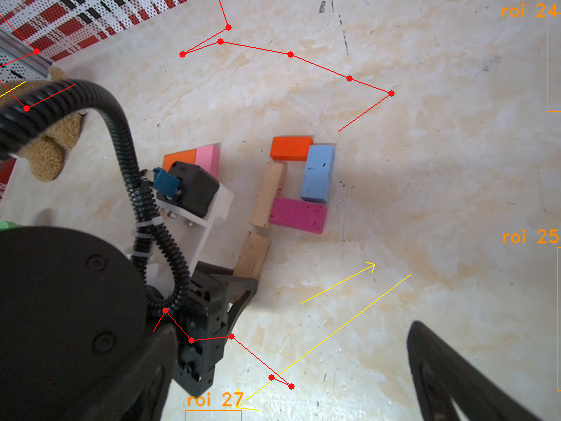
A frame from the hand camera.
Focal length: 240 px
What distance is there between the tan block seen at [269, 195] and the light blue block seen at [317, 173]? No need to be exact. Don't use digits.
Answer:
Six centimetres.
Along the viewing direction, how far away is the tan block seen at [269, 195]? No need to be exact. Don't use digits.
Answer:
Twenty-eight centimetres.
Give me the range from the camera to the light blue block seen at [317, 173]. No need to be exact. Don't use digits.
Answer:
Twenty-six centimetres.
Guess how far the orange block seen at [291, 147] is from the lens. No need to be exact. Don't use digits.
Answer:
Twenty-nine centimetres.
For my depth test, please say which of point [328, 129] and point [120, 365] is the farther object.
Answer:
Point [328, 129].
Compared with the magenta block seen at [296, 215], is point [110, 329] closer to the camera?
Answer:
Yes.
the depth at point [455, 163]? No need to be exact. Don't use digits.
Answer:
Twenty-three centimetres.
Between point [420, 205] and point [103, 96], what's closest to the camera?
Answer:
Point [103, 96].
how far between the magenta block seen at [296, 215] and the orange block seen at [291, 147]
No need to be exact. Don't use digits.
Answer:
Eight centimetres.
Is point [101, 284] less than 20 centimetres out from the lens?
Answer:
Yes.
